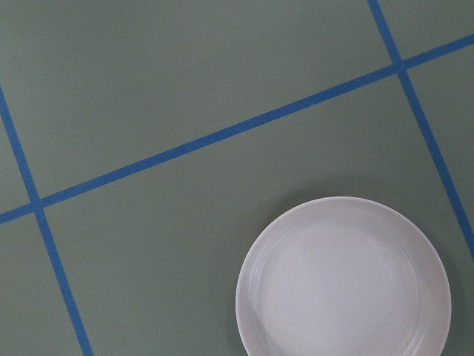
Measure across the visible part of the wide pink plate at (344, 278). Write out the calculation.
Real size ≈ 19.3 cm
Edge pixels: (238, 276), (446, 276)
Size in pixels = 446 - 238 = 208 px
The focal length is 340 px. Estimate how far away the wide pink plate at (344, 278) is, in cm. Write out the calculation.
Depth = focal length × real size / size in pixels = 340 × 19.3 / 208 = 31.5 cm
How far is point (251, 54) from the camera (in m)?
0.358
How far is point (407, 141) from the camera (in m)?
0.349
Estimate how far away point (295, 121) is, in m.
0.353
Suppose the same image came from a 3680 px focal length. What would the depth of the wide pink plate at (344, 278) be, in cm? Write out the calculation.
Depth = focal length × real size / size in pixels = 3680 × 19.3 / 208 = 341.5 cm
